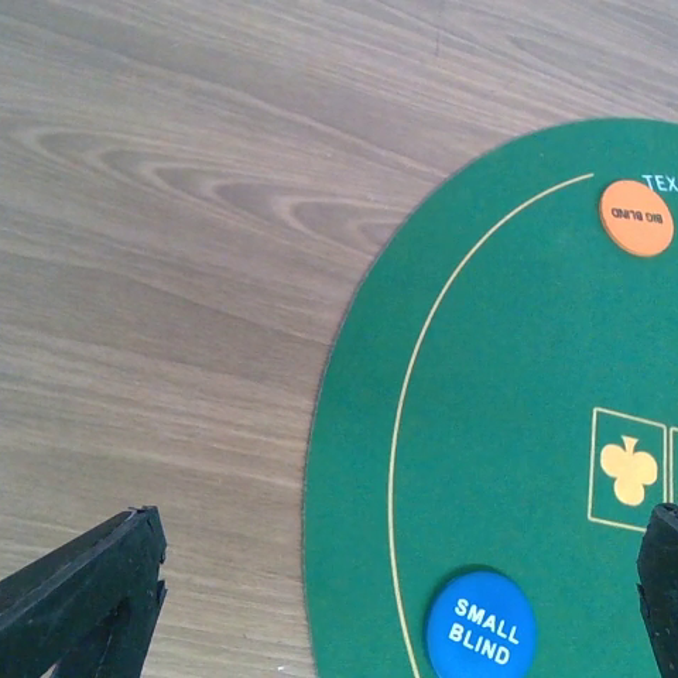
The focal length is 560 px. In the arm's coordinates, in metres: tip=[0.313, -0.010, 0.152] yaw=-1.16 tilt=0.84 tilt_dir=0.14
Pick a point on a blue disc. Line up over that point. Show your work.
Blue disc: pixel (479, 629)
Going straight down, the gripper lands at: (300, 547)
Gap right in the picture ≈ 0.074 m
Gap up in the picture ≈ -0.032 m
Picture right, in the arm's axes = (cos(yaw), sin(yaw)) = (cos(-1.16), sin(-1.16)) = (0.399, -0.917)
Picture up, in the arm's axes = (-sin(yaw), cos(yaw)) = (0.917, 0.399)
Move = gap right × picture right + gap up × picture up = 0.074 × (0.399, -0.917) + (-0.032) × (0.917, 0.399) = (0.000, -0.081) m
Target = tip + move = (0.313, -0.010) + (0.000, -0.081) = (0.313, -0.091) m
Length of the move = √(0.000² + (-0.081)²) = 0.081 m
Lined up before the move (within 0.02 m)? 0.081 ≥ 0.02, so no
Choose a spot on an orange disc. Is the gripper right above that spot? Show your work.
Orange disc: pixel (637, 218)
Going straight down, the gripper lands at: (300, 547)
Gap right in the picture ≈ 0.186 m
Gap up in the picture ≈ 0.180 m
Picture right, in the arm's axes = (cos(yaw), sin(yaw)) = (cos(-1.16), sin(-1.16)) = (0.399, -0.917)
Picture up, in the arm's axes = (-sin(yaw), cos(yaw)) = (0.917, 0.399)
Move = gap right × picture right + gap up × picture up = 0.186 × (0.399, -0.917) + 0.180 × (0.917, 0.399) = (0.239, -0.099) m
Target = tip + move = (0.313, -0.010) + (0.239, -0.099) = (0.552, -0.109) m
Length of the move = √(0.239² + (-0.099)²) = 0.259 m
Lined up (within 0.02 m)? 0.259 ≥ 0.02, so no
